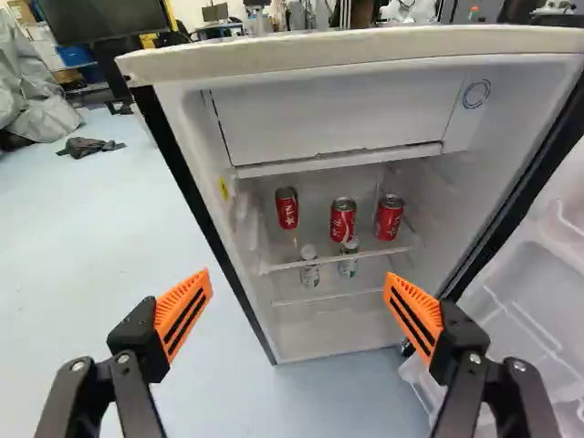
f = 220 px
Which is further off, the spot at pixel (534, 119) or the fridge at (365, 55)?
The spot at pixel (534, 119).
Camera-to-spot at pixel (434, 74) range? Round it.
Roughly 28 centimetres.
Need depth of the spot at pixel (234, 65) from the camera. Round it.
Roughly 18 centimetres.
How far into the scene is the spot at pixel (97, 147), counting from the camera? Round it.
Roughly 220 centimetres.
